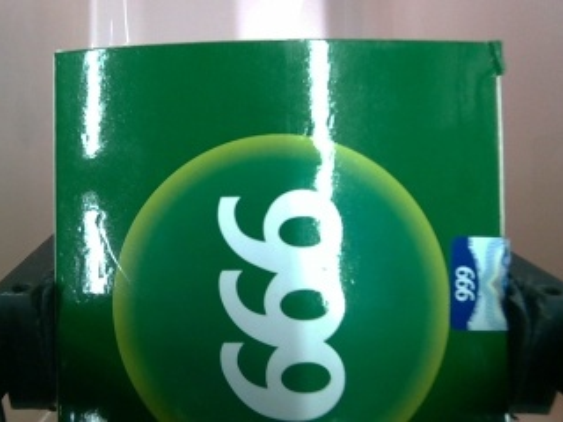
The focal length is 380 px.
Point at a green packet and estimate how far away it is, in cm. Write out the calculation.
Position in the image: (282, 254)
Edge pixels: (57, 231), (500, 231)
Span in the image = 500 − 57 = 443 px
True span ≈ 7.7 cm
Depth = focal length × true span ÷ span in the image = 380 × 7.7 ÷ 443 = 6.6 cm
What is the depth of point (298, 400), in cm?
6.4
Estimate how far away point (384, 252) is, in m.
0.064
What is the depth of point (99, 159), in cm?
6.6
